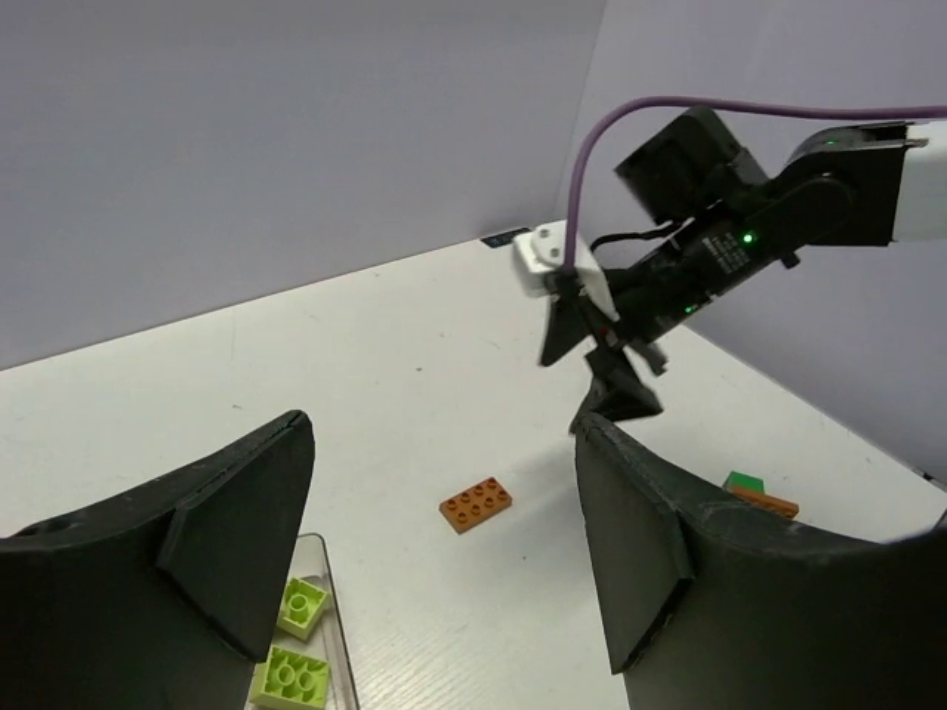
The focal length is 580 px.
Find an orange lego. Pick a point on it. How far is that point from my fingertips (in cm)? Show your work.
Where the fingertips would meet: at (441, 426), depth ≈ 14.9 cm
Orange lego: at (484, 499), depth ≈ 54.5 cm
Ahead = object depth - fingertip depth = 54.5 - 14.9 = 39.6 cm
Right of the fingertips ≈ 2.6 cm
Down from the fingertips ≈ 11.3 cm
Straight-line distance = sqrt(ahead^2 + right^2 + down^2) = sqrt(39.6^2 + 2.6^2 + 11.3^2) = 41.3 cm
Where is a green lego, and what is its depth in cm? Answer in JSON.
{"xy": [304, 605], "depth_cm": 44.1}
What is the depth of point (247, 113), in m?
0.608
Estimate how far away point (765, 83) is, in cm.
72.0
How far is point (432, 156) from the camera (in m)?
0.801
